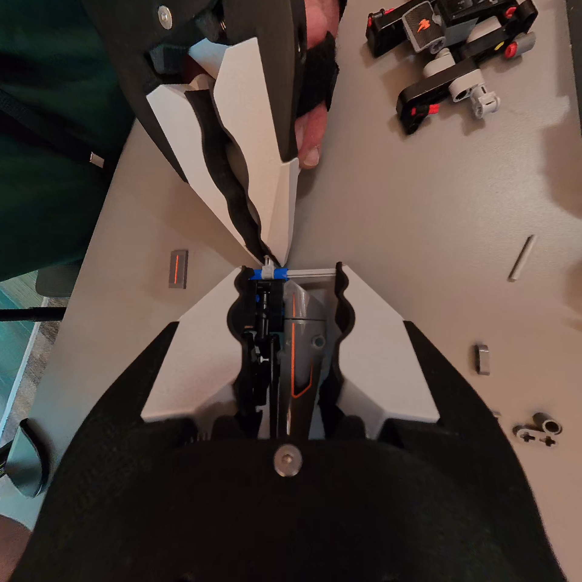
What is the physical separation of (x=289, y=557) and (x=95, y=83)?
325mm

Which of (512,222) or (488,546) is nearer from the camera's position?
(488,546)

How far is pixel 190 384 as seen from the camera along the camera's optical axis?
68 millimetres

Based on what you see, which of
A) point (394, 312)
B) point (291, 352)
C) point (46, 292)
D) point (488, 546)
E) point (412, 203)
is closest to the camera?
point (488, 546)

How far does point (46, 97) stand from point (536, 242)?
0.347m

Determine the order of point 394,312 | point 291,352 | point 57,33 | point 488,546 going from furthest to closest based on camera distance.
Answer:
point 57,33 > point 291,352 > point 394,312 > point 488,546

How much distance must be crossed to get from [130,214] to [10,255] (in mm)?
104

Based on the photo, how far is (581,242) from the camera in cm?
11.7

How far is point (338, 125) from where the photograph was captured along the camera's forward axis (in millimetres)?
164

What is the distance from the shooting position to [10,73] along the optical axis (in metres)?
0.177

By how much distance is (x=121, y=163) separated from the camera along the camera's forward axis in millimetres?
240

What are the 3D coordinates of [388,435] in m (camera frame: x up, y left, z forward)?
(-0.037, -0.025, 0.063)

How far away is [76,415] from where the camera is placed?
24.4 centimetres

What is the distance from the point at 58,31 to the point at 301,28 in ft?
0.741

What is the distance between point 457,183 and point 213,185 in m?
0.135

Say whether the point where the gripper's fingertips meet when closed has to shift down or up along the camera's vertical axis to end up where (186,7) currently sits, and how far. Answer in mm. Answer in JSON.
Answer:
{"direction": "up", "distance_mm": 83}

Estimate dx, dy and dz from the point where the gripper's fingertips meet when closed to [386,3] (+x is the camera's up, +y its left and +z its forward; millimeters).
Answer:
(169, -60, 4)

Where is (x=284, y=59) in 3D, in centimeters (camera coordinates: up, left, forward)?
(8.1, 0.2, 8.5)

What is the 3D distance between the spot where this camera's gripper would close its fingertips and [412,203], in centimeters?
8.1

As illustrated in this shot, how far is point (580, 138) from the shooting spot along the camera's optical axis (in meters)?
0.119

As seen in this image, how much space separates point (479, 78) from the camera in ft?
0.411

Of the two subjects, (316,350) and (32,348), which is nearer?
(316,350)

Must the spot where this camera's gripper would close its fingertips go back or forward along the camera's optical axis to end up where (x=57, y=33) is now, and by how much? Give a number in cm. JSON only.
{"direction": "forward", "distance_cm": 3.0}

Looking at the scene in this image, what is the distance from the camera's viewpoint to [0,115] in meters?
0.180

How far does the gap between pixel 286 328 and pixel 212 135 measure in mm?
102

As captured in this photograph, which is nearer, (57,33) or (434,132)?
(434,132)

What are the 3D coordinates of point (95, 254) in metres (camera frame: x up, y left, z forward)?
(0.037, 0.197, 0.247)
